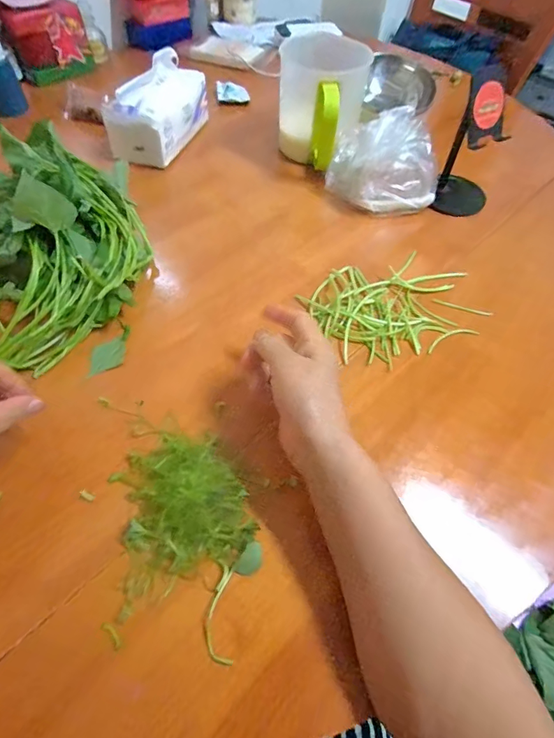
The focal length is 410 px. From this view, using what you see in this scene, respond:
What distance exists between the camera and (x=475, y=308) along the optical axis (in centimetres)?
46.6

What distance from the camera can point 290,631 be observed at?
0.952 feet

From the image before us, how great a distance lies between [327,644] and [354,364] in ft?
0.80

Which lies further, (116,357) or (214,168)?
(214,168)

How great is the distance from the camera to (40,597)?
0.30 meters

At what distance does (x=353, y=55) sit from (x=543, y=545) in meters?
0.63

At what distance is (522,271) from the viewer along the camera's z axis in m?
0.49

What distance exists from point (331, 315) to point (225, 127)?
1.556 feet

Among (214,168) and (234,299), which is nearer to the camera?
(234,299)

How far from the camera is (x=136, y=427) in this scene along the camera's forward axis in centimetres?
36.7

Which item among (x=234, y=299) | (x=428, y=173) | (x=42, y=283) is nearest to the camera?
(x=42, y=283)

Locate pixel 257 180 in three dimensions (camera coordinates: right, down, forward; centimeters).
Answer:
(-3.0, -28.3, 61.0)

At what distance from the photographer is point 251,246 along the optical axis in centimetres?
51.2

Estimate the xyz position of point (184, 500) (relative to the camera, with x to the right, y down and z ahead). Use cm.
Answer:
(-7.2, 10.3, 31.9)

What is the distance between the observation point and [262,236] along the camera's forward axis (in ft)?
1.72

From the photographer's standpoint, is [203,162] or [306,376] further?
[203,162]

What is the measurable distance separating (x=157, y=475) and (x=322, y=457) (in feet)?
0.48

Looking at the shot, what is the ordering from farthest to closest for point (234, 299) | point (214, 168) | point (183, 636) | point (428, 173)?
point (214, 168) > point (428, 173) > point (234, 299) > point (183, 636)

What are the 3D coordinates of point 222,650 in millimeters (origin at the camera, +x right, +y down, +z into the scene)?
(-38, 195, 282)

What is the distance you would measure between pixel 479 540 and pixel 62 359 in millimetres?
415

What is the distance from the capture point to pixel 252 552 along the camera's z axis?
0.31 m

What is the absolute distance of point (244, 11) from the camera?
98.6 centimetres

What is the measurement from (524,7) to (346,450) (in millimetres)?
1343
